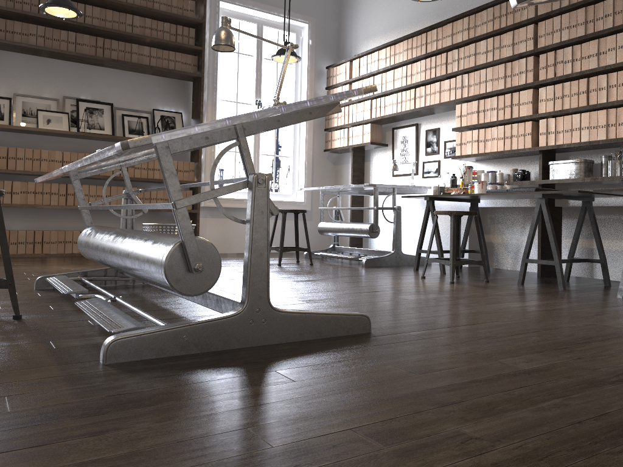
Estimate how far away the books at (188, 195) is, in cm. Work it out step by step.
Endpoints: (189, 189), (189, 210)
Physical size ≈ 23.6 cm
Size in the image = 210 − 189 = 21 px
Focal length ≈ 540 px
Depth = focal length × physical size / size in the image = 540 × 23.6 / 21 = 606.9 cm
